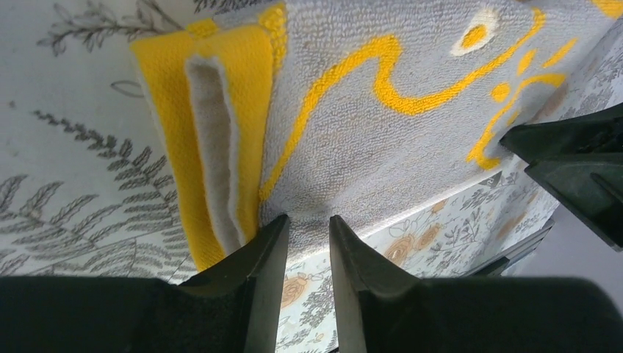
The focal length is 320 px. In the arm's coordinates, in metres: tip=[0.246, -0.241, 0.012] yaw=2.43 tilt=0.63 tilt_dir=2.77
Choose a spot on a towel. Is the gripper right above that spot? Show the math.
Towel: pixel (338, 106)
Where the gripper would land: (304, 217)
Error right in the picture ≈ 0.015 m
Error up in the picture ≈ 0.054 m
Picture right, in the arm's axes = (cos(yaw), sin(yaw)) = (cos(2.43), sin(2.43)) = (-0.757, 0.653)
Picture up, in the arm's axes = (-sin(yaw), cos(yaw)) = (-0.653, -0.757)
Move = error right · picture right + error up · picture up = 0.015 · (-0.757, 0.653) + 0.054 · (-0.653, -0.757) = (-0.047, -0.031) m
Goal = tip + move = (0.246, -0.241) + (-0.047, -0.031) = (0.199, -0.272) m
Length of the move = √((-0.047)² + (-0.031)²) = 0.056 m
Lined up (within 0.02 m)? 0.056 ≥ 0.02, so no
